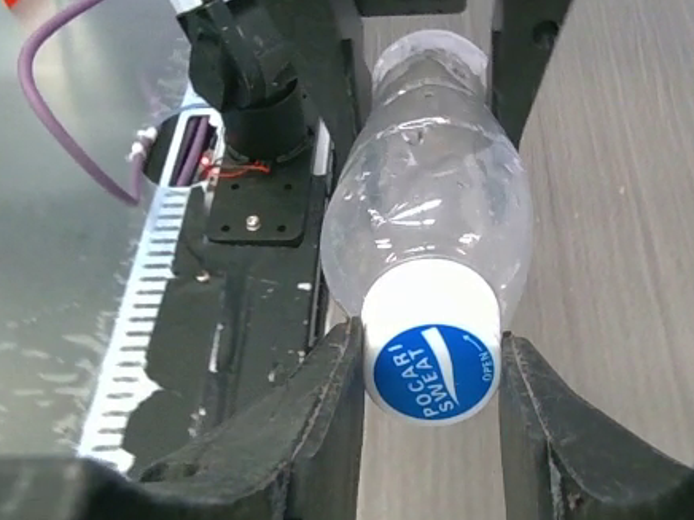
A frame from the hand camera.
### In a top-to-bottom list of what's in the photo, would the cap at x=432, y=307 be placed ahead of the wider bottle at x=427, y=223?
no

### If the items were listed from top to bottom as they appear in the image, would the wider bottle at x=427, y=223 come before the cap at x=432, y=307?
yes

